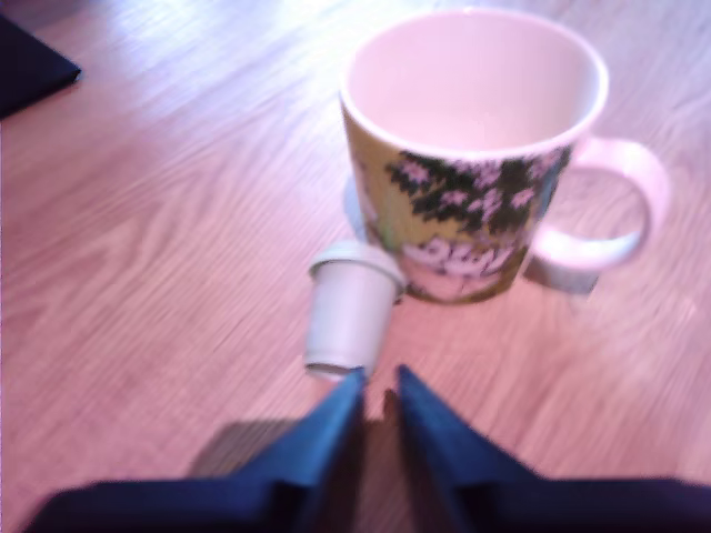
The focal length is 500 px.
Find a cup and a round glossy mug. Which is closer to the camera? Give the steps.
Cup: at (359, 280), depth ≈ 17.2 cm
Round glossy mug: at (472, 104), depth ≈ 20.3 cm
Comparison: 17.2 < 20.3
Answer: cup
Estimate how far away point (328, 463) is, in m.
0.085
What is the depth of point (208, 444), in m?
0.174
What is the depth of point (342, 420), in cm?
9.9
